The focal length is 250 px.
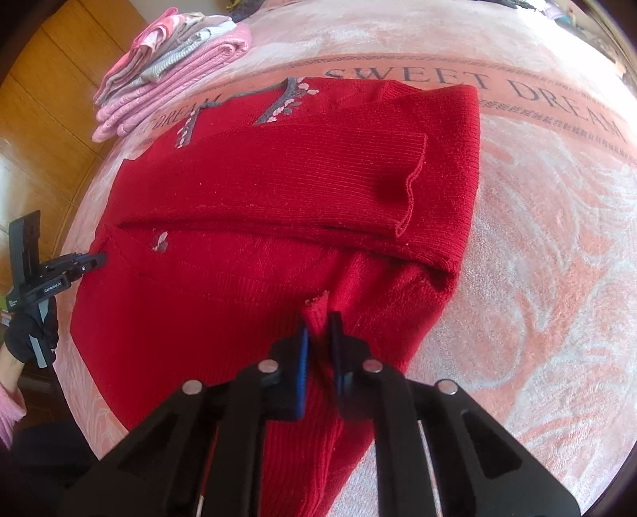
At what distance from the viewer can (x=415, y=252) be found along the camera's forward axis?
11.3 centimetres

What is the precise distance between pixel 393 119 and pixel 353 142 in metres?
0.035

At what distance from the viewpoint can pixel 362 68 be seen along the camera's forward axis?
0.211 metres

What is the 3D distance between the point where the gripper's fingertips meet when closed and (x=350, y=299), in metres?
0.023

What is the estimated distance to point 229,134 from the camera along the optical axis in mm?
198

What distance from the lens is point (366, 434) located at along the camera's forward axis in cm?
9.4

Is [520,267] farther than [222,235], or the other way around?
[222,235]

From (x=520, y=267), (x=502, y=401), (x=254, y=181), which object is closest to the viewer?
(x=502, y=401)

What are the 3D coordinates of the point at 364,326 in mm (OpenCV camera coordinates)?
(23, 33, 119)

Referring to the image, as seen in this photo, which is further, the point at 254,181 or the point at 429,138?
the point at 254,181

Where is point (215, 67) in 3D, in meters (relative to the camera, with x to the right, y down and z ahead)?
(-0.228, -0.425, 0.374)

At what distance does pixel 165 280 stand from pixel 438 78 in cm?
31.4

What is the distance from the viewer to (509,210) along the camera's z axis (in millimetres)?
114

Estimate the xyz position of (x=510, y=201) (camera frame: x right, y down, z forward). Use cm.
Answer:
(11.9, -3.7, 11.5)

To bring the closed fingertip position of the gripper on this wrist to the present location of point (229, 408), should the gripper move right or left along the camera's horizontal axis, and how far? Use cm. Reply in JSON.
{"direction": "left", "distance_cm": 2.7}

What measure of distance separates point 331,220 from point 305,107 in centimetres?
13.4

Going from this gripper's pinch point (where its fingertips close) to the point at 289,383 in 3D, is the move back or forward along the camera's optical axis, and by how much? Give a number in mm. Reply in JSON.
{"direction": "back", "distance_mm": 55}

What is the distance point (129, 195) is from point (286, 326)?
28.4cm

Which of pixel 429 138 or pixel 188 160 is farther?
pixel 188 160

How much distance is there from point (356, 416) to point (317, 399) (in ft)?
0.141

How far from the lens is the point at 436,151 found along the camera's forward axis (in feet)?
0.424

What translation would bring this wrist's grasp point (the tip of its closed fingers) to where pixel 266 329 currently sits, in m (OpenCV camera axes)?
(-0.031, 0.002, 0.002)

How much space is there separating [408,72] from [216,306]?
28.1 cm

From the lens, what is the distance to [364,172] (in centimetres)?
14.3

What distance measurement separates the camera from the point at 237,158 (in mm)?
177

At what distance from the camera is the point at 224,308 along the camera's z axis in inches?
5.70

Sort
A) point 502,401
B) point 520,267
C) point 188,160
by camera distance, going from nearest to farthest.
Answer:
point 502,401
point 520,267
point 188,160
